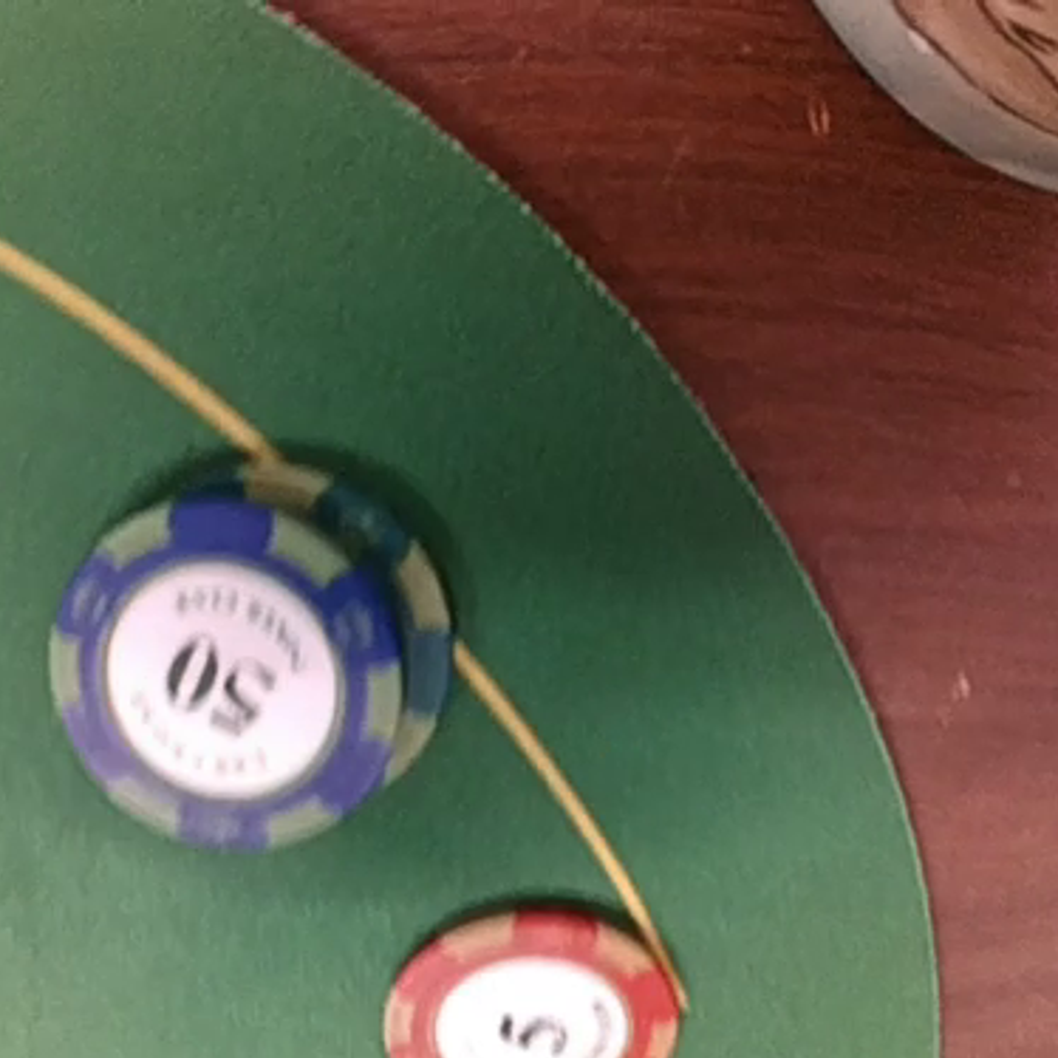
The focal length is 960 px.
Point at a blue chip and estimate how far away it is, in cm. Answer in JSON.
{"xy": [224, 643], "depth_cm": 9.5}
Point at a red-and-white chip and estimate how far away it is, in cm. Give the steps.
Position in the image: (533, 1019)
Endpoints: (386, 1021), (677, 1021)
Size in the image = 677 - 386 = 291 px
True size ≈ 4.0 cm
Depth = focal length * true size / size in the image = 960 * 4.0 / 291 = 13.2 cm
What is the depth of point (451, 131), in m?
0.087
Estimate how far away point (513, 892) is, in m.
0.118
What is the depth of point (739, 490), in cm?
10.2
